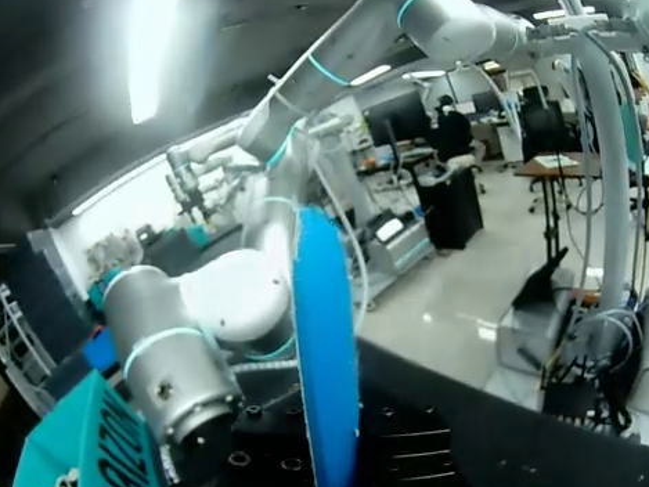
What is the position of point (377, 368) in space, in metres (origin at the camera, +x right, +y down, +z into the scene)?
(0.073, 0.174, 0.376)

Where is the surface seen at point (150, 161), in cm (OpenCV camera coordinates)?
(-356.1, -179.1, 507.0)

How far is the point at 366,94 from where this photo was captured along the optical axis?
707.7 cm

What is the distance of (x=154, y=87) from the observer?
2.315 meters

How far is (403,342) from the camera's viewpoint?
143.9 cm

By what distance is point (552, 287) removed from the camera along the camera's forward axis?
859mm

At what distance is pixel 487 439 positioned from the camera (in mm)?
207

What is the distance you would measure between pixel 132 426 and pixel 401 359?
496mm

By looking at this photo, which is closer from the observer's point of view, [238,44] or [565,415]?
[565,415]

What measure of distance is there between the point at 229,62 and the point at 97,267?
15.546ft

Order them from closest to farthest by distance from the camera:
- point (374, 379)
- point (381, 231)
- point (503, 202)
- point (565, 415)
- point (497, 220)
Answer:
point (374, 379) < point (565, 415) < point (381, 231) < point (497, 220) < point (503, 202)

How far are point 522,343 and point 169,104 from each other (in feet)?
18.617

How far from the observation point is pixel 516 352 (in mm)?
817

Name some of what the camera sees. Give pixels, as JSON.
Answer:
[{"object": "insole", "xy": [323, 397]}]

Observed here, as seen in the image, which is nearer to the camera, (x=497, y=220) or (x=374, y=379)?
(x=374, y=379)

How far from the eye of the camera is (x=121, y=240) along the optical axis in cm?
505.5

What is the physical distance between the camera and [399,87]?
6.252 metres

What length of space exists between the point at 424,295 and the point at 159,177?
5669 millimetres
